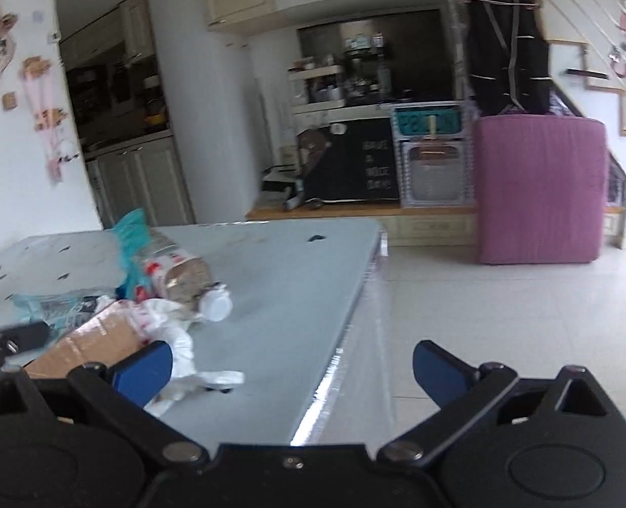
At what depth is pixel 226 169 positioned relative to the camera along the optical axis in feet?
7.870

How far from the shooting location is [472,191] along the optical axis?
1.949 m

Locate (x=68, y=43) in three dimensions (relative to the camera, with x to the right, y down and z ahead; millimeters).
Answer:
(-2104, -1834, 2387)

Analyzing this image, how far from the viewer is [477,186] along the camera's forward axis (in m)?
1.761

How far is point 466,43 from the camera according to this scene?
5.135 ft

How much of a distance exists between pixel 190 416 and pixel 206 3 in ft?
7.760

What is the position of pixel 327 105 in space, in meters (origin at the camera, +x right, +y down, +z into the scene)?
(0.091, -0.871, 2.101)

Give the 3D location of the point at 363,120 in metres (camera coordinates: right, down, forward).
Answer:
(0.291, -0.761, 2.058)

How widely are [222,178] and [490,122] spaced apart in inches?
66.40

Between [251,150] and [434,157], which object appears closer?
[434,157]

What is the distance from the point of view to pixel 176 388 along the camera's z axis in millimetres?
322

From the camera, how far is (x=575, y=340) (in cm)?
123.0

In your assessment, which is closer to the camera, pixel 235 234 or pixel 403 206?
pixel 235 234

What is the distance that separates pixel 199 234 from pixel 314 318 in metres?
0.422

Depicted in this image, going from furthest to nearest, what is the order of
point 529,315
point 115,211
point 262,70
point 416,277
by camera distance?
1. point 115,211
2. point 262,70
3. point 416,277
4. point 529,315

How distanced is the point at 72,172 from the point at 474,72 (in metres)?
1.910

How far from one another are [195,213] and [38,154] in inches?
60.67

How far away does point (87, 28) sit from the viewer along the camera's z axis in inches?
89.25

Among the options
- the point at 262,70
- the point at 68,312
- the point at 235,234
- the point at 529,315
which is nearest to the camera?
the point at 68,312

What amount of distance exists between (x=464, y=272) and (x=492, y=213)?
33.9 centimetres

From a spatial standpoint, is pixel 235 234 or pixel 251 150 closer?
pixel 235 234

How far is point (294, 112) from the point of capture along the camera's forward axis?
2.193 metres

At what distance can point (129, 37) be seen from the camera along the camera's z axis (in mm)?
2180
